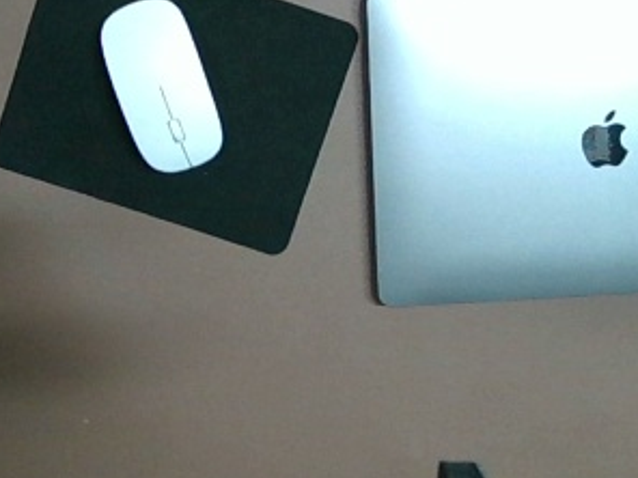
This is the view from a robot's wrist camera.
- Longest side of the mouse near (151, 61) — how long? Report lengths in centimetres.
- 11.1 centimeters
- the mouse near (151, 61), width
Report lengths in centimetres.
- 5.7 centimeters
